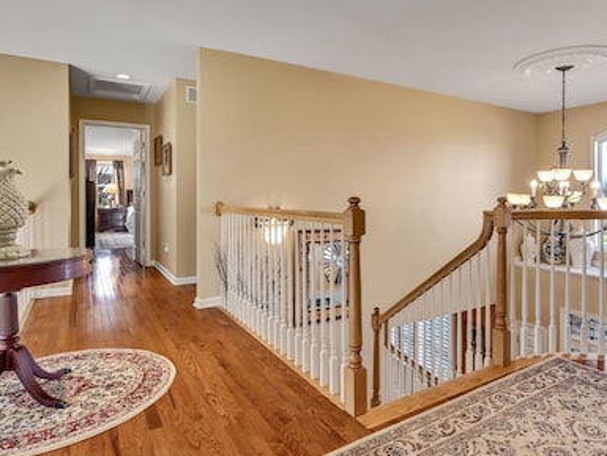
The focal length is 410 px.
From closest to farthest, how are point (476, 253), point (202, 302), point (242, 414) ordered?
point (242, 414)
point (476, 253)
point (202, 302)

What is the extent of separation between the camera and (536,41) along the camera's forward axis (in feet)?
11.6

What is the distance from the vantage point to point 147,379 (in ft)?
8.52

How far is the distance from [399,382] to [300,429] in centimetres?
245

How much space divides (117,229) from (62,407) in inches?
454

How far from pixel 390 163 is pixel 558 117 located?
11.3 ft

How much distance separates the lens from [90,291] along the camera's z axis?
16.3ft

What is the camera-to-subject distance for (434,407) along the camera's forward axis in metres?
2.09

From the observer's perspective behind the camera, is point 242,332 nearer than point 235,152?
Yes

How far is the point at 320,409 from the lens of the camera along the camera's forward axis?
7.13ft

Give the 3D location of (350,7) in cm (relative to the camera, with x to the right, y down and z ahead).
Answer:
(38, -171, 305)

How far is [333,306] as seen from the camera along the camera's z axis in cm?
248

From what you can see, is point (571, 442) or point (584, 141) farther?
point (584, 141)

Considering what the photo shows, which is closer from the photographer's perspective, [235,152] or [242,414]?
[242,414]

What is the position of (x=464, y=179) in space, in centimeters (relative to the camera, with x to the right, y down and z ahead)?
(248, -75, 595)

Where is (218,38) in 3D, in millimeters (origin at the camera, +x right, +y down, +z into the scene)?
(-751, -1742, 3769)

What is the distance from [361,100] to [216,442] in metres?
4.15

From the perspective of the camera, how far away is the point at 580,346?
2622mm

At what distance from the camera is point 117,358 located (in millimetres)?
2920

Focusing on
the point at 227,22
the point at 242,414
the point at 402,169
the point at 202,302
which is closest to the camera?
the point at 242,414

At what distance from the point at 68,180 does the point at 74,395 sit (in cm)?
306

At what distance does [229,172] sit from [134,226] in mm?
3707

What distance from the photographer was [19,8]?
10.9 ft
